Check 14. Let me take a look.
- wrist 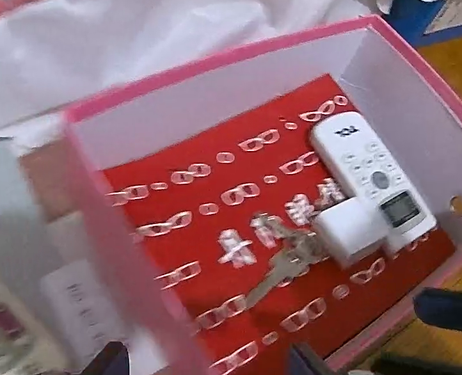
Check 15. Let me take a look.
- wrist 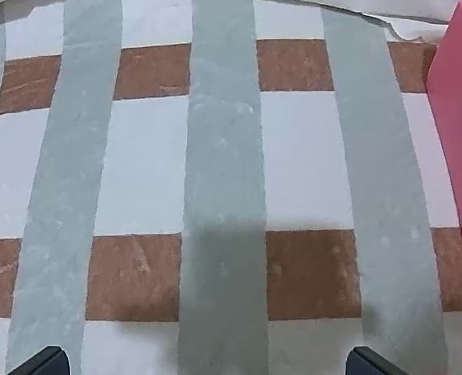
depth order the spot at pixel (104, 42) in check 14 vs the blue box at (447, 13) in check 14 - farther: The blue box at (447, 13) in check 14.
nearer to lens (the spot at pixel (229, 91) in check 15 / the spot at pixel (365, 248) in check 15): The spot at pixel (365, 248) in check 15.
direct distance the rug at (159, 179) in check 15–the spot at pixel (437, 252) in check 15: 23.0 cm.
